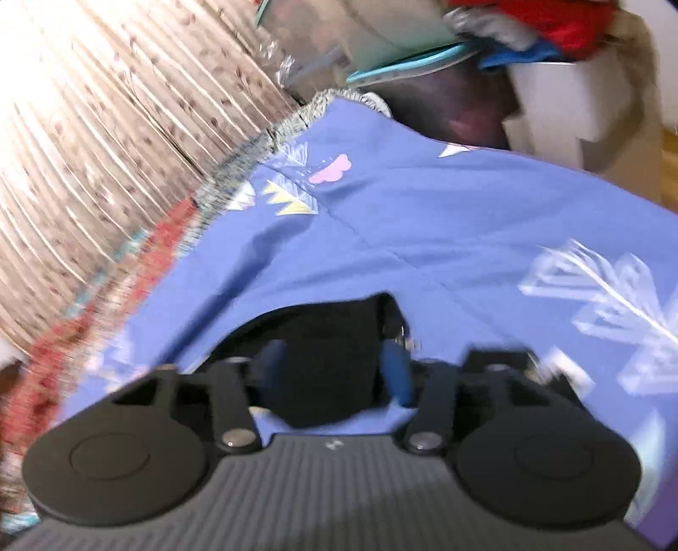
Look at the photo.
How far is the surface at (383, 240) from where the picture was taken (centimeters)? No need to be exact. 28 cm
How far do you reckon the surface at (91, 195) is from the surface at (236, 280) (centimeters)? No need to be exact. 103 cm
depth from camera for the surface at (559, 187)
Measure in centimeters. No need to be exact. 17 cm
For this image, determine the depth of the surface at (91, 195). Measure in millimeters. 966 mm
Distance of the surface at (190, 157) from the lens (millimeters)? 1063 mm
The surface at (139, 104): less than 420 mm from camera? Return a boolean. false
